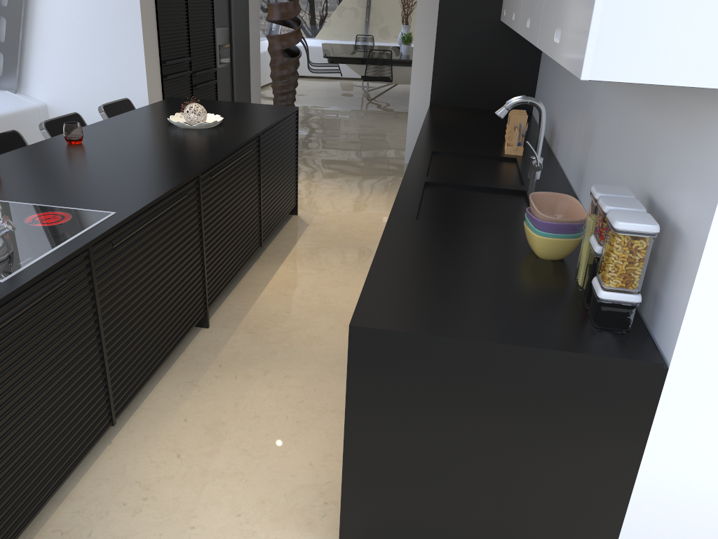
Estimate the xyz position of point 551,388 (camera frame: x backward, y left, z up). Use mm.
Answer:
(-1637, -507, -313)

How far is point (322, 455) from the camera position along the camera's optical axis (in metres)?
2.44

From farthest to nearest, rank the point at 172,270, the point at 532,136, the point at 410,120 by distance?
the point at 410,120 > the point at 532,136 > the point at 172,270

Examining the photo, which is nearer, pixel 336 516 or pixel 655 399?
pixel 655 399

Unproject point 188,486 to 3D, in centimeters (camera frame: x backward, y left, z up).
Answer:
(-226, 62, -79)

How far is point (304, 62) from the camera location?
1249cm

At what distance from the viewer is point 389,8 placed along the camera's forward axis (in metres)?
12.5

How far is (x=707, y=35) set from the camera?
1259 mm

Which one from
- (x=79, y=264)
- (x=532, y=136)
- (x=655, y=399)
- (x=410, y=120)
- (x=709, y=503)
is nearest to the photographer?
(x=655, y=399)

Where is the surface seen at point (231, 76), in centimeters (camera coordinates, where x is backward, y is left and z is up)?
(-701, 144, 218)

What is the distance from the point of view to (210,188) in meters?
3.12

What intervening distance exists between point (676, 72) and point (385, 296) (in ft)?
3.04

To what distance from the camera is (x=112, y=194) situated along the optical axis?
2566 millimetres

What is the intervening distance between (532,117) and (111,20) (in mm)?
3489

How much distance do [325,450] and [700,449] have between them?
1.34 meters

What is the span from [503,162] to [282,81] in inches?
222

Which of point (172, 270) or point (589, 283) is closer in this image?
point (589, 283)

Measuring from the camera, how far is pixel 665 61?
4.23 feet

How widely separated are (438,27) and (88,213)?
11.1 feet

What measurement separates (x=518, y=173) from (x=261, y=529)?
215cm

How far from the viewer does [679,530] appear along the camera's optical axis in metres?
1.80

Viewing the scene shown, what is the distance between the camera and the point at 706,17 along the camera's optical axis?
4.09 feet
